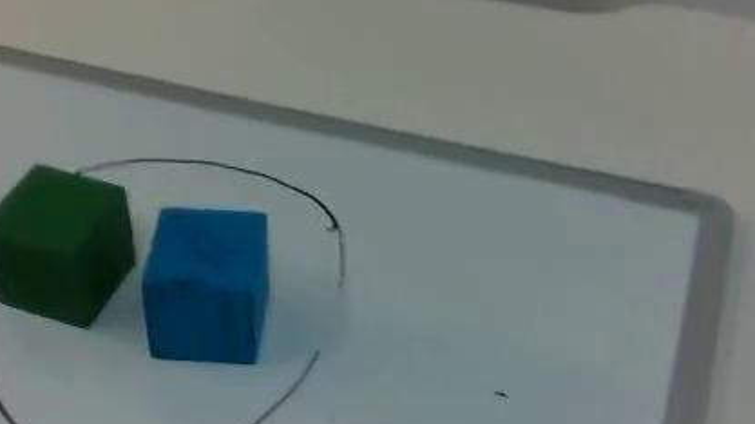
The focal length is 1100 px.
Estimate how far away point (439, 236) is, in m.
0.56
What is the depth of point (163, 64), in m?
0.67
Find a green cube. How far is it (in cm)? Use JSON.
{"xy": [58, 238], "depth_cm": 48.3}
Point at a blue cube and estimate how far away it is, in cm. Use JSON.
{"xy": [207, 267], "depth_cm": 46.5}
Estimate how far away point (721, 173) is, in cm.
60.1
